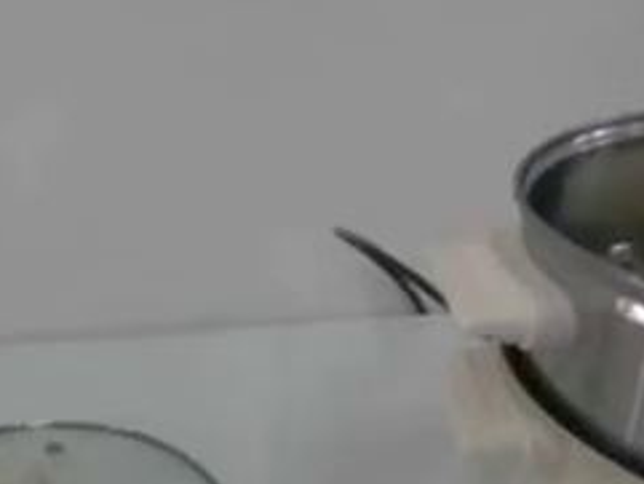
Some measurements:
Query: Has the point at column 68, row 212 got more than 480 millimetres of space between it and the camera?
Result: Yes.
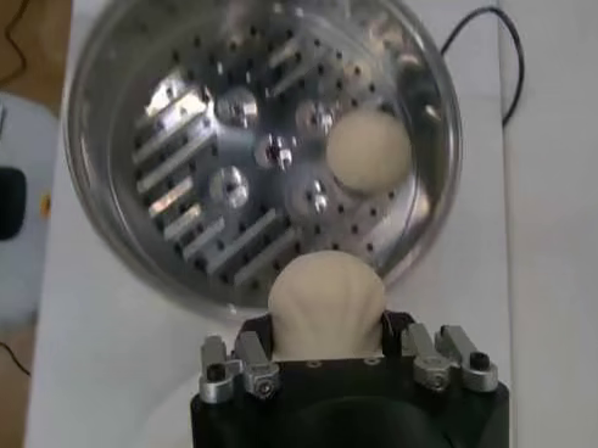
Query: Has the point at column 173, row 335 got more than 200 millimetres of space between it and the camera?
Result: Yes.
